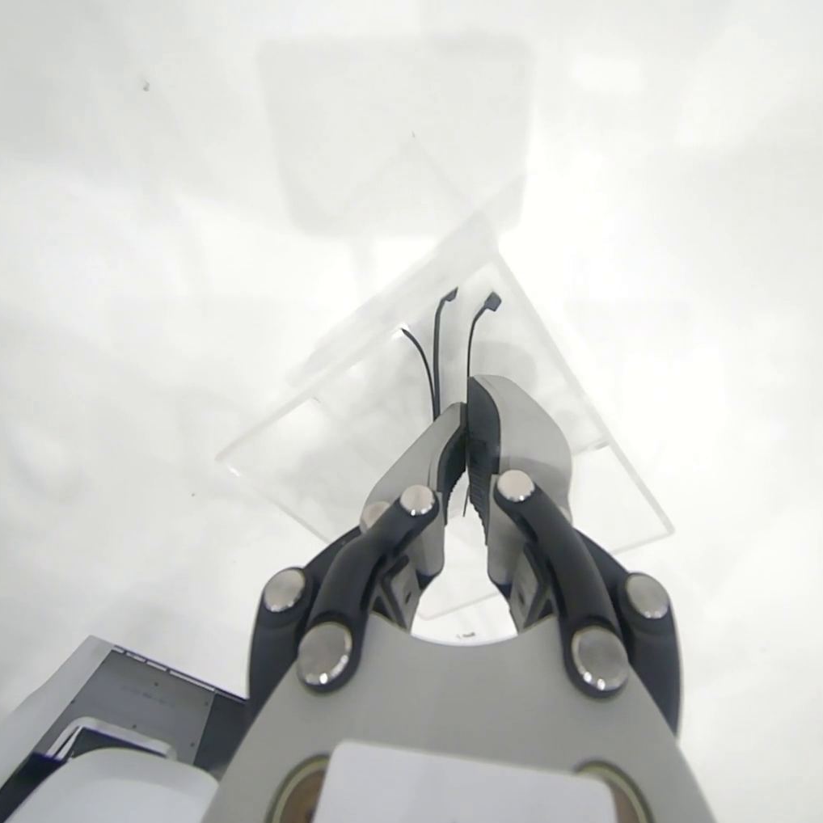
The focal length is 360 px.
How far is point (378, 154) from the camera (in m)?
0.096
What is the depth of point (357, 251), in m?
0.108
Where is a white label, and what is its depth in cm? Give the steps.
Location: (386, 799)
Endpoints: (320, 797), (612, 797)
Span in pixels = 612 - 320 = 292 px
True span: about 3.6 cm
Depth = focal length * true span / span in pixels = 360 * 3.6 / 292 = 4.4 cm
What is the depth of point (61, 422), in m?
0.148
